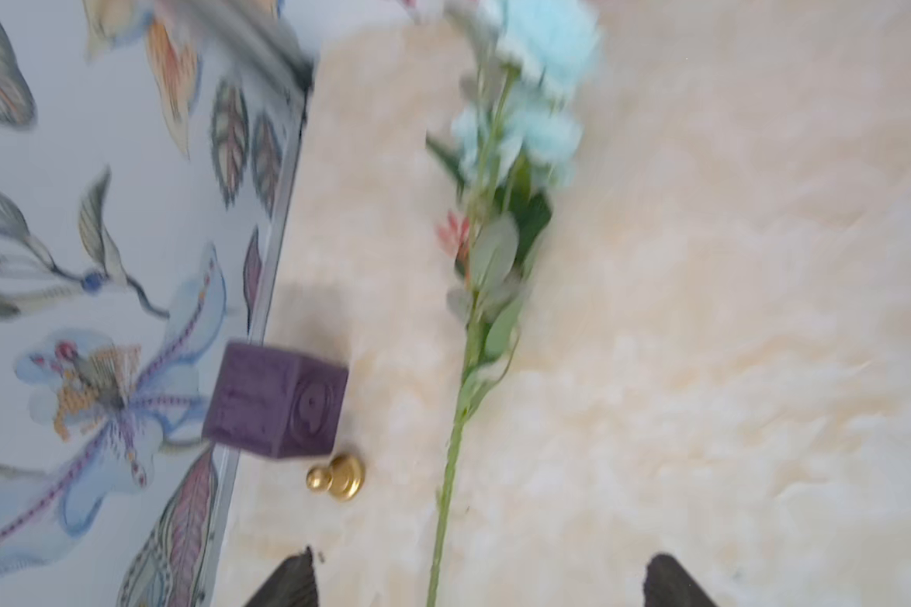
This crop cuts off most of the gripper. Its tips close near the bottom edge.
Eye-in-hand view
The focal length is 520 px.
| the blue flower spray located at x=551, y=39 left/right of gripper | Right. |
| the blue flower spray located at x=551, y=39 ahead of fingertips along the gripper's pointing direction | 21 centimeters. |
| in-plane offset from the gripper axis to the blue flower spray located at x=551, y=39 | Right by 3 centimeters; up by 8 centimeters. |
